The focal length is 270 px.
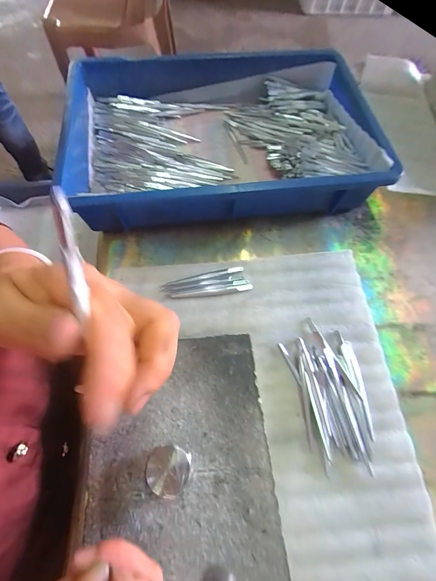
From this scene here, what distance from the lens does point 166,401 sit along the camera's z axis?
242 millimetres

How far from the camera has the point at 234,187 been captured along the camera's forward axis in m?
0.32

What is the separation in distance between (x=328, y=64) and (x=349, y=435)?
1.786 feet

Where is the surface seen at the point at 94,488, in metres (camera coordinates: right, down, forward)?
(-0.099, 0.160, 0.217)

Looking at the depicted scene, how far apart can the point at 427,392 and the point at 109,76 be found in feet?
2.12

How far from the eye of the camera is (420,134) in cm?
46.7

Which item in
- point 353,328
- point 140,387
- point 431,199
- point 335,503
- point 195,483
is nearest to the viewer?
point 140,387

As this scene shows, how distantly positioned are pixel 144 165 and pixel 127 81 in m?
0.17

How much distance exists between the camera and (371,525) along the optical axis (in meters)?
0.25

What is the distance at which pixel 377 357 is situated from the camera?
0.31 meters

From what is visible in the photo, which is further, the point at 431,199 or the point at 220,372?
the point at 431,199

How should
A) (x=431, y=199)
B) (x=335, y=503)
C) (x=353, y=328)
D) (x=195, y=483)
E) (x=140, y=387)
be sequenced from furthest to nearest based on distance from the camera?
(x=431, y=199) > (x=353, y=328) > (x=335, y=503) > (x=195, y=483) > (x=140, y=387)

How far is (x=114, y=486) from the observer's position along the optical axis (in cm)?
21.7

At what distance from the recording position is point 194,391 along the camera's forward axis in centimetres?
24.6

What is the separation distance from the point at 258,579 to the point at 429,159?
59.6cm

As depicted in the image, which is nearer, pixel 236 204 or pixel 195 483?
pixel 195 483

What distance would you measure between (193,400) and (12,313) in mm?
165

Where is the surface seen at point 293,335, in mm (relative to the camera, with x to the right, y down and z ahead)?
(90, 54, 323)

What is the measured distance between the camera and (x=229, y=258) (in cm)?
36.9

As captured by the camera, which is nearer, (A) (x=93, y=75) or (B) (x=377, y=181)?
(B) (x=377, y=181)

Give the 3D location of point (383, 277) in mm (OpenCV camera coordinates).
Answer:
(221, -17, 360)

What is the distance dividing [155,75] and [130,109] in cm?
6.6

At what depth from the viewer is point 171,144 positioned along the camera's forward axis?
431mm
